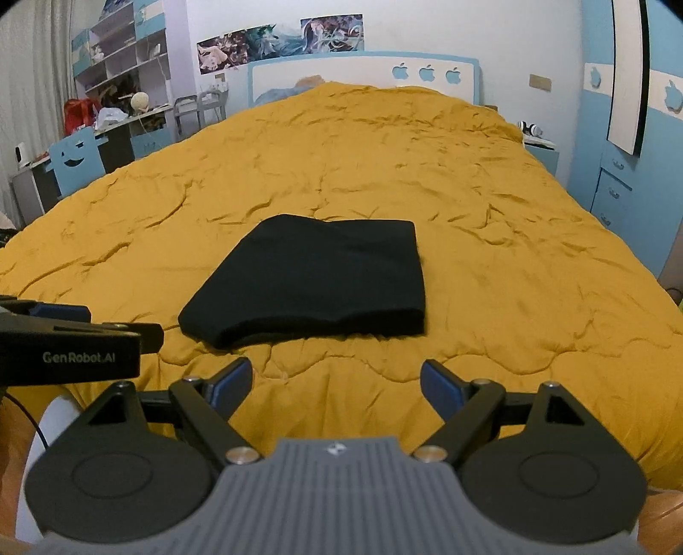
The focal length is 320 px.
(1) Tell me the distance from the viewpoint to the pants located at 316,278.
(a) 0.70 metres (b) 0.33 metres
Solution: (b) 0.33 metres
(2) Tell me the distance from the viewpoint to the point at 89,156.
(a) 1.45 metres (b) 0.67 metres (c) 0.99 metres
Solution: (a) 1.45 metres
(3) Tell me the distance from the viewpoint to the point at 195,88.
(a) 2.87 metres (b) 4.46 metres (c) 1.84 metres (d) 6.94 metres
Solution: (c) 1.84 metres
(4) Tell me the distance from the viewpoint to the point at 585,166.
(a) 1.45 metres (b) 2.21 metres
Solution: (a) 1.45 metres
